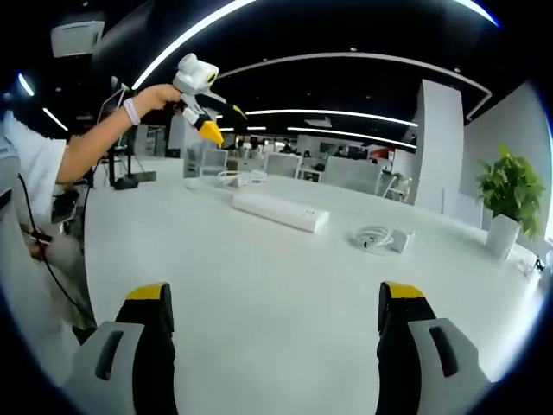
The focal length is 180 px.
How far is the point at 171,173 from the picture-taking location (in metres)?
1.881

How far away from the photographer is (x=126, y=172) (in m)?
1.323

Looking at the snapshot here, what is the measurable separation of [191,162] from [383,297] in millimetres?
4035

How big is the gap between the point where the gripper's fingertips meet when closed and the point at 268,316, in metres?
0.039

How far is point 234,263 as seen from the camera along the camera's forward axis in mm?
200

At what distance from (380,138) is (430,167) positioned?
2312 millimetres

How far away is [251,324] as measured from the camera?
0.118 metres

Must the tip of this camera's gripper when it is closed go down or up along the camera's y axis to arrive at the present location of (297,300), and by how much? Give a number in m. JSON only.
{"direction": "down", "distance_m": 0.033}

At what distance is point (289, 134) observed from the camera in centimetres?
458.3

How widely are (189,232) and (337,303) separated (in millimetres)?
226

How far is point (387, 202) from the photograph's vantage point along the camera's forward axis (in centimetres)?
80.0

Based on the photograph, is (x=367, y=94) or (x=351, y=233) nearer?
(x=351, y=233)

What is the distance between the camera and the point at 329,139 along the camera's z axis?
4.296 m

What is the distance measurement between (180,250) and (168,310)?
0.485 feet

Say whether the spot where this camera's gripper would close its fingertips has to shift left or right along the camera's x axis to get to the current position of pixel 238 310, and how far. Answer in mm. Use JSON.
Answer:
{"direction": "left", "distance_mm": 43}

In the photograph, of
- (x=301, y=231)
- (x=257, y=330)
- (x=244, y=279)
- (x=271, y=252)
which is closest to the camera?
(x=257, y=330)

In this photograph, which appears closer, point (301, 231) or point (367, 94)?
point (301, 231)

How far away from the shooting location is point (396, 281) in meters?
0.184

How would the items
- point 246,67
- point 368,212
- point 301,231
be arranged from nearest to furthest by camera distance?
point 301,231 < point 368,212 < point 246,67

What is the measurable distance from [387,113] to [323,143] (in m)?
1.839

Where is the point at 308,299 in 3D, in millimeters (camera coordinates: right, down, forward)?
(30, 89, 155)

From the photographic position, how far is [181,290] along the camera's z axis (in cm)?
13.7

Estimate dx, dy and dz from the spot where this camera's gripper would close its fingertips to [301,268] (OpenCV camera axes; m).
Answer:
(0.020, 0.020, 0.081)

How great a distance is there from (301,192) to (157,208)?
54.1 cm

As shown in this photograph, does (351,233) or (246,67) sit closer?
(351,233)

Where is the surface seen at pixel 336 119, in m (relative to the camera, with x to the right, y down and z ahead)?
(1.510, -2.155, 4.015)

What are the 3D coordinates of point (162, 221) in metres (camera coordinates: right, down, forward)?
(-0.198, 0.028, 0.271)
